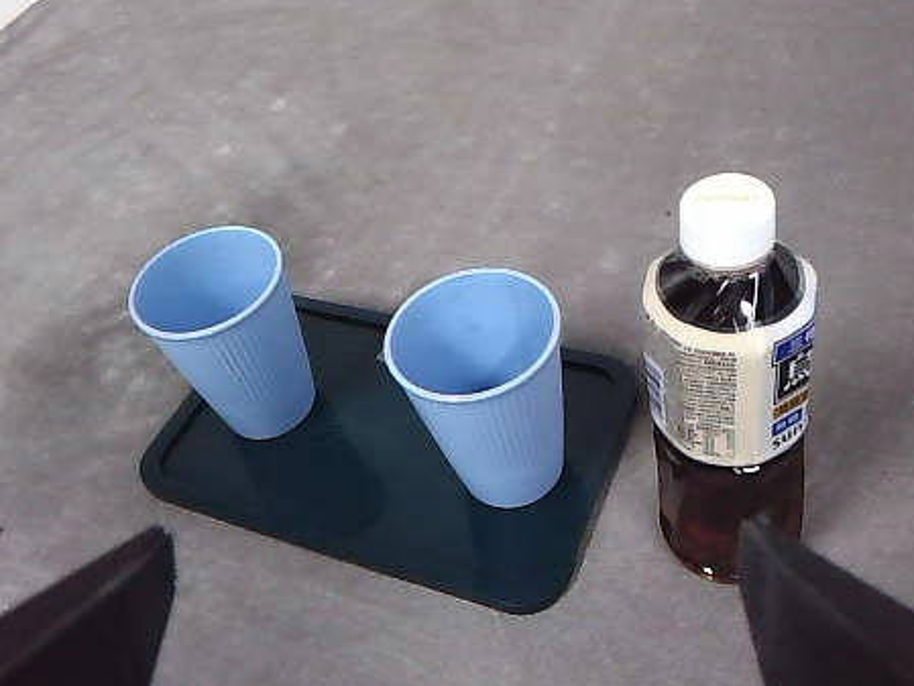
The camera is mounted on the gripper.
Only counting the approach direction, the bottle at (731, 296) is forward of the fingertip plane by 0.190 m.
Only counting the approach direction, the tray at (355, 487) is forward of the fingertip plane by 0.330 m.
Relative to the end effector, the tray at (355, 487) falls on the left.
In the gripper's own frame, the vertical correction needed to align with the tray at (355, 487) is 0.187 m down.
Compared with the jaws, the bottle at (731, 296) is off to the right.
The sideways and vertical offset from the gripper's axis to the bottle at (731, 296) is 0.093 m to the right and 0.029 m down.
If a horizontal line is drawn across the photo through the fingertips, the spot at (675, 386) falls above it.
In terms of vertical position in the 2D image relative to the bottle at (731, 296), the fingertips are further down.
